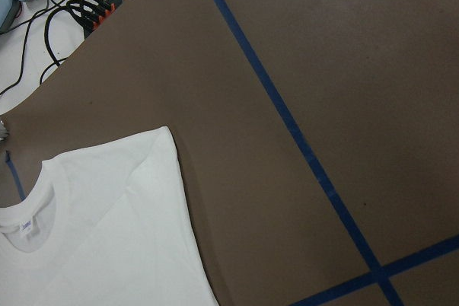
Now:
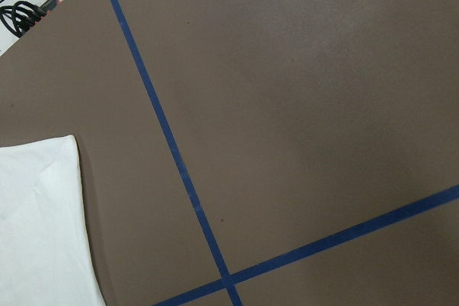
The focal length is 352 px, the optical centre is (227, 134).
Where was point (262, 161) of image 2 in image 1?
[412, 133]
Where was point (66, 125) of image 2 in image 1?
[158, 119]
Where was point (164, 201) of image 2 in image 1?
[286, 189]
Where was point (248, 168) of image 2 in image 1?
[394, 142]
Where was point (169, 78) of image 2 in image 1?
[281, 52]
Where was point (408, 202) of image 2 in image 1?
out of view
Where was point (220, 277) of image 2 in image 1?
[369, 270]
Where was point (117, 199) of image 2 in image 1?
[227, 192]
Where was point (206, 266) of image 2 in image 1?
[349, 259]
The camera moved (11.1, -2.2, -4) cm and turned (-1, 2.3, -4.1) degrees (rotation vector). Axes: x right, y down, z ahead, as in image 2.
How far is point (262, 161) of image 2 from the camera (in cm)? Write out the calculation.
Same point in image 1: (412, 133)
Lens distortion: small
With the camera's turn undone = (412, 133) rotated by (1, -2.3, 4.1) degrees = (394, 139)
Shift in x = 394 - 262 = 132 px
Pixels from centre = 394 - 227 = 167 px
Depth = (focal length · move right - pixels from centre · move ahead) / shift = (352 · 11.1 - 167 · (-4)) / 132 = (3907.2 - (-668)) / 132 = 4575.2 / 132 = 34.7 cm
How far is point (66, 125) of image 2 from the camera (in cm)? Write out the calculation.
Same point in image 1: (158, 119)
Lens distortion: small
With the camera's turn undone = (158, 119) rotated by (1, -2.3, 4.1) degrees = (145, 107)
Shift in x = 145 - 66 = 79 px
Pixels from centre = 145 - 227 = -82 px
Depth = (focal length · move right - pixels from centre · move ahead) / shift = (352 · 11.1 - (-82) · (-4)) / 79 = (3907.2 - 328) / 79 = 3579.2 / 79 = 45.3 cm
